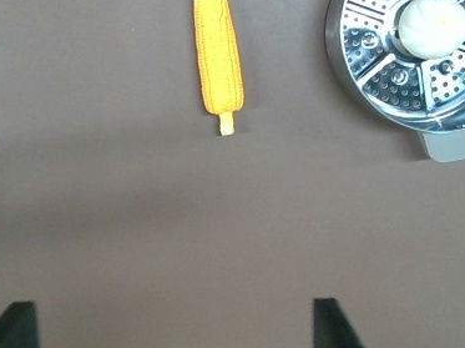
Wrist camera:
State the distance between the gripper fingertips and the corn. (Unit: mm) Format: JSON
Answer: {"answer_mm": 439}
